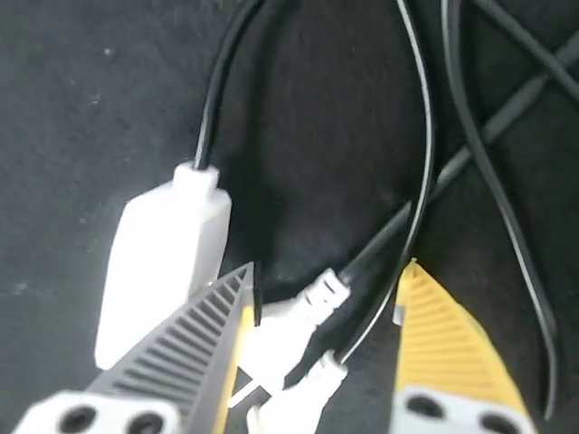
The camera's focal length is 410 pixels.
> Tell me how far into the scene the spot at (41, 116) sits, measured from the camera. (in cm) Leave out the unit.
12
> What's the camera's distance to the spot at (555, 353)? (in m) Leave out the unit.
0.12
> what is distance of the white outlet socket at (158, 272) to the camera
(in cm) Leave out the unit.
10
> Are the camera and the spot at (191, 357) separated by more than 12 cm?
No.
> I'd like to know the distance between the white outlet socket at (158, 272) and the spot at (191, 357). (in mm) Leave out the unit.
21
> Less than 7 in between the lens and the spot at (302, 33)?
Yes.
